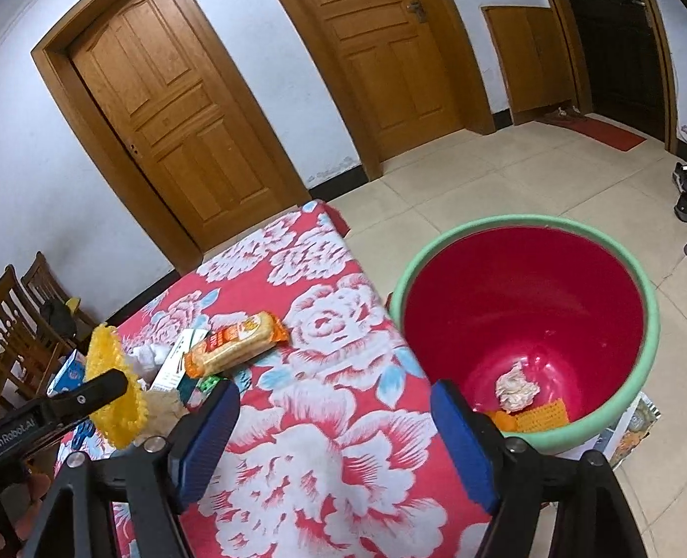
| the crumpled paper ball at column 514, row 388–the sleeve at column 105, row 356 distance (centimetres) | 46.1 |
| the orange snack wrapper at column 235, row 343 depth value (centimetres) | 24.0 |
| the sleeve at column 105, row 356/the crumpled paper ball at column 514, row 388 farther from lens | crumpled paper ball |
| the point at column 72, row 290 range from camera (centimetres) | 160.5 |
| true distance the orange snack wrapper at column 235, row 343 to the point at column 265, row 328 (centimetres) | 2.9 |
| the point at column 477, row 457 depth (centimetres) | 7.1 |
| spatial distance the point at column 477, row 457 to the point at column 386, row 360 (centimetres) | 13.2 |
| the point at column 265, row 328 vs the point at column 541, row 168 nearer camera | point at column 265, row 328 |
